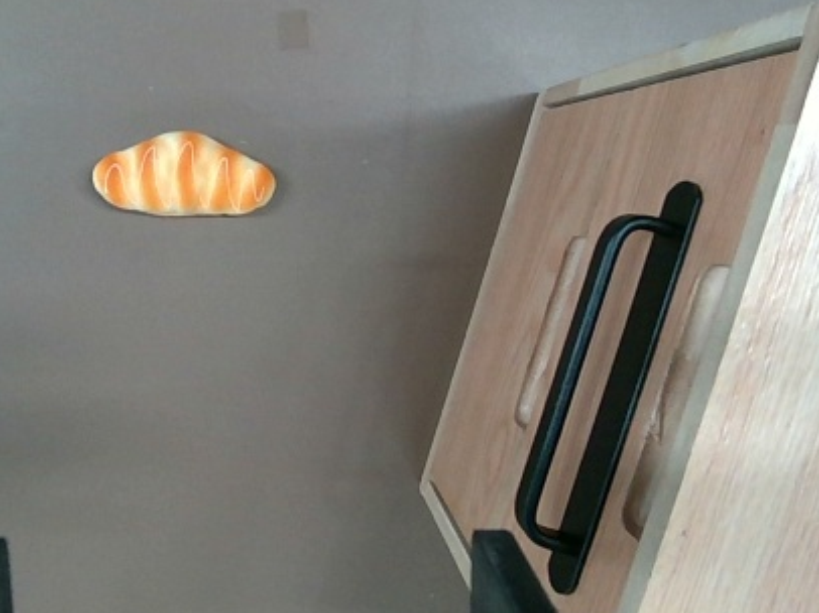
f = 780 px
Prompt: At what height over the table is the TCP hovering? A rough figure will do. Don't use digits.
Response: Four hundred sixty-one millimetres.

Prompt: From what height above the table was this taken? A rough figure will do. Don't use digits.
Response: Six hundred nineteen millimetres.

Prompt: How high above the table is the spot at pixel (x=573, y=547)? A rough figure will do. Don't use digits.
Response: Two hundred seventy-three millimetres.

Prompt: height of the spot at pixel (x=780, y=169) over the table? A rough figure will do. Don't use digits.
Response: Three hundred twenty-three millimetres.

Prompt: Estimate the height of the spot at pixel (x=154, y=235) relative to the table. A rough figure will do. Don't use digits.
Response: Zero millimetres.

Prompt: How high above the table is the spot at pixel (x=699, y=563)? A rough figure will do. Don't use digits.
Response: Three hundred twenty-seven millimetres.

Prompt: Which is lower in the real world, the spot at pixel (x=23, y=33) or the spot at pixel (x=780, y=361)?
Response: The spot at pixel (x=23, y=33).

